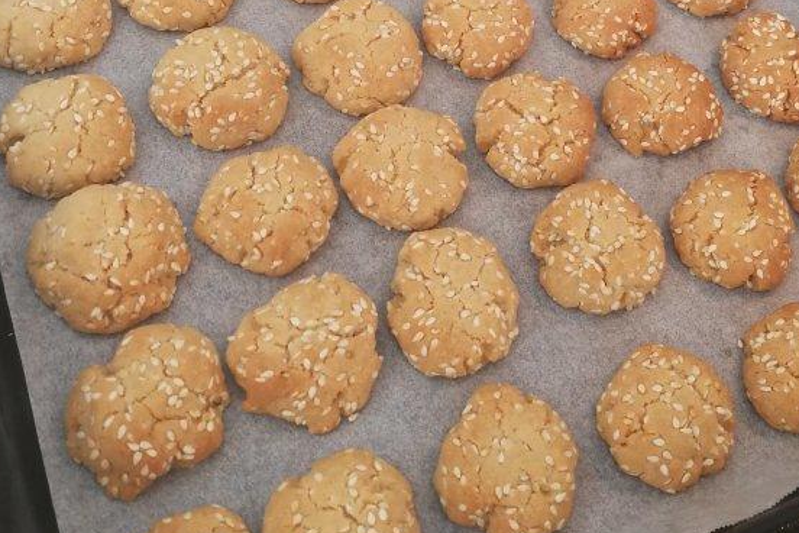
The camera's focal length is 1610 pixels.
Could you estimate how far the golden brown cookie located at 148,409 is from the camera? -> 49 cm
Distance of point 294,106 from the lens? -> 60 cm
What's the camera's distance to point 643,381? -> 53 cm
